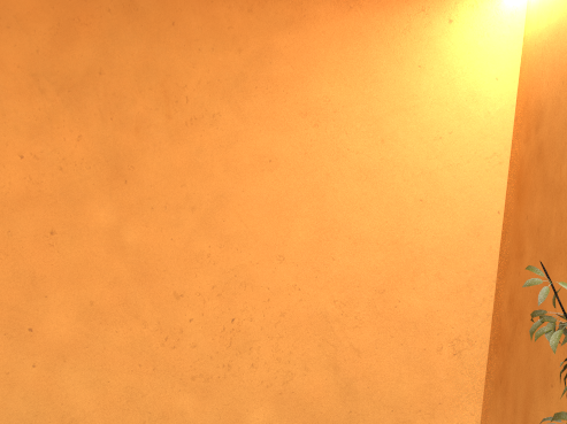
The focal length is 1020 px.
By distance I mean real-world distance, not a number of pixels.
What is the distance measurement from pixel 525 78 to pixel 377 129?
830 millimetres

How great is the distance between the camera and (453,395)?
18.2ft

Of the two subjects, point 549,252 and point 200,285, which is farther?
point 200,285

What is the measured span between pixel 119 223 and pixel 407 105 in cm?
169

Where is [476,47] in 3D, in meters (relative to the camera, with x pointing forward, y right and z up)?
(5.54, 1.06, 0.90)

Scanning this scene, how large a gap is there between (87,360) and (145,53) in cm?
167

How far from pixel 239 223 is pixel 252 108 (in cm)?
62

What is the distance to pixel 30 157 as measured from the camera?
17.9 feet

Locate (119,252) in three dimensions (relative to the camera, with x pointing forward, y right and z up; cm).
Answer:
(548, -88, -21)

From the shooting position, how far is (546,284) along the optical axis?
4.62m

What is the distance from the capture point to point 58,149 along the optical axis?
17.9 feet

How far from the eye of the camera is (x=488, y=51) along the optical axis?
18.2 ft

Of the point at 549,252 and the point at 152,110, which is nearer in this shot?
the point at 549,252

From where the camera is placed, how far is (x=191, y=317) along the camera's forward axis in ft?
18.0

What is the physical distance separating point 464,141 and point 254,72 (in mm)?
1200

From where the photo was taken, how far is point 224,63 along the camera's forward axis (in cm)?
549

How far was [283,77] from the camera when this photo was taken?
5507mm

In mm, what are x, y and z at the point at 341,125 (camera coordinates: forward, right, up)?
(5518, 312, 469)

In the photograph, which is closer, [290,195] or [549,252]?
[549,252]

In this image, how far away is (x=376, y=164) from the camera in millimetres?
5522

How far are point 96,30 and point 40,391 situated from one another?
1947 millimetres
